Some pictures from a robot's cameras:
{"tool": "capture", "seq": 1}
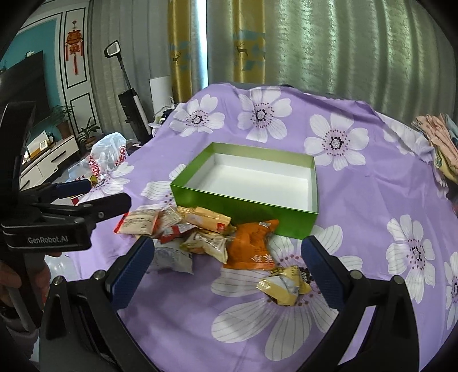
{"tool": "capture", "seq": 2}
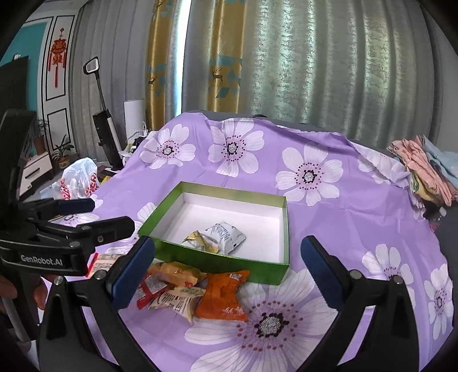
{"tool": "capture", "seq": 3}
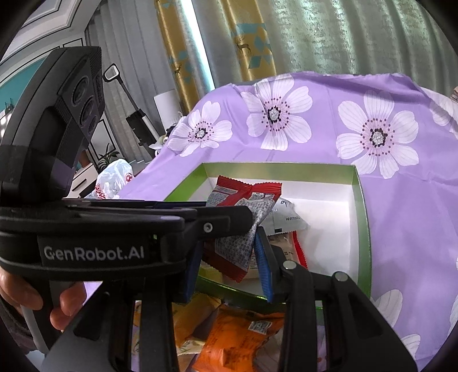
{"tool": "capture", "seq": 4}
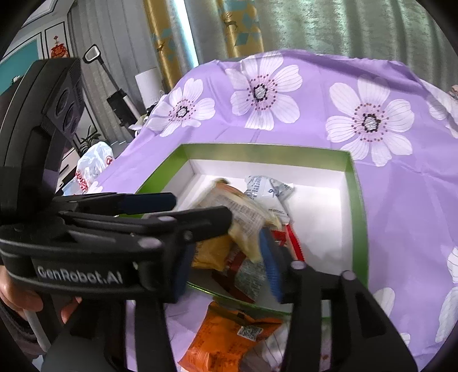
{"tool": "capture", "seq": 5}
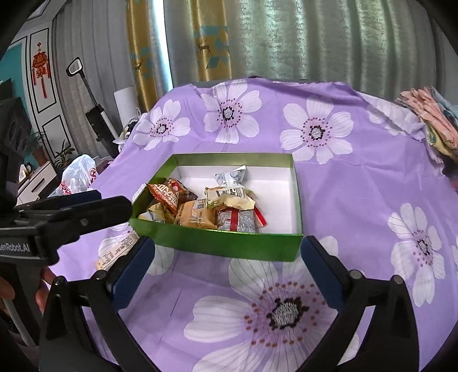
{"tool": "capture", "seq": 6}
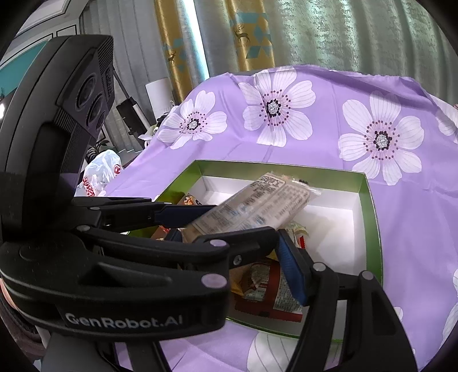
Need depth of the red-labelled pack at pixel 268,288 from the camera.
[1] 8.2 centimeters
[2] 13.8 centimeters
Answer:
[2]
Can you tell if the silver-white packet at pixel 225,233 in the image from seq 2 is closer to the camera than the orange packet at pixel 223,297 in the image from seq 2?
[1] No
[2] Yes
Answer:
[1]
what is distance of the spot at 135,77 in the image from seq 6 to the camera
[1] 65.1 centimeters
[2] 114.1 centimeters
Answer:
[2]
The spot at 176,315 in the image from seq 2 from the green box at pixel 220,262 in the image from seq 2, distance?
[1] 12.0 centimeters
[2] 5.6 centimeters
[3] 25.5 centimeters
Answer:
[1]
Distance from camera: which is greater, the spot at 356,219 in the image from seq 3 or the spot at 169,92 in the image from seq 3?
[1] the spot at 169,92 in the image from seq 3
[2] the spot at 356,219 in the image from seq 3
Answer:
[1]
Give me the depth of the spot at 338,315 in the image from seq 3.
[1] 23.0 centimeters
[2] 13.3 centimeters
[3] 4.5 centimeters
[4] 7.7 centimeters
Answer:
[3]
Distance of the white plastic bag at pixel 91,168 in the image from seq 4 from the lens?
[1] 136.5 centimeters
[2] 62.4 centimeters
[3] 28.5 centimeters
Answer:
[2]
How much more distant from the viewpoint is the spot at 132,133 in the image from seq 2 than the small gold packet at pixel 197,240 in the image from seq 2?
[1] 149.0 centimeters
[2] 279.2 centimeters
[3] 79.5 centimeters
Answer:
[3]
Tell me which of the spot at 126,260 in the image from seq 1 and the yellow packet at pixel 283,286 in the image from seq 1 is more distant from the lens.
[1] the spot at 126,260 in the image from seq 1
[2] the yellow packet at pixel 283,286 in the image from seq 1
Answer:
[2]
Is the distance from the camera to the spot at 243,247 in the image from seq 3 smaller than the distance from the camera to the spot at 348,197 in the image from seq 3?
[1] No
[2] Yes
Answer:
[2]
